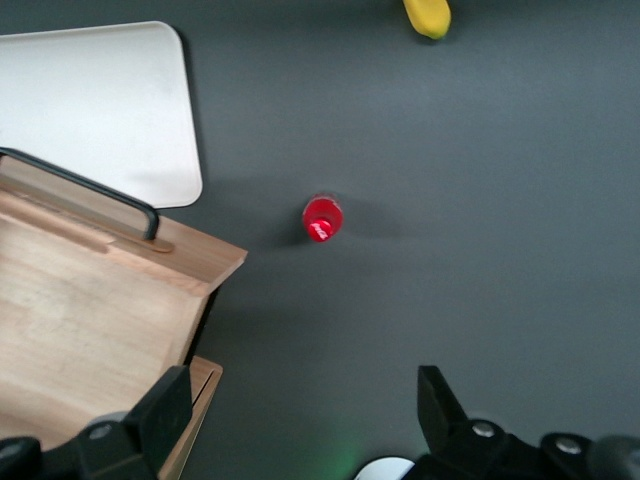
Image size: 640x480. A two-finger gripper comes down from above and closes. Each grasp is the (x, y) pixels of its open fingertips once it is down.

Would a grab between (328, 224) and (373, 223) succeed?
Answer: No

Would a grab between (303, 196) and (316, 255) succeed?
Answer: Yes

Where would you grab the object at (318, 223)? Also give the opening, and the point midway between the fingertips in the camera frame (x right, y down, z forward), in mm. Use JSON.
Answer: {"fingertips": [[319, 193], [322, 252]], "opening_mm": 75, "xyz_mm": [-5, -21, 487]}

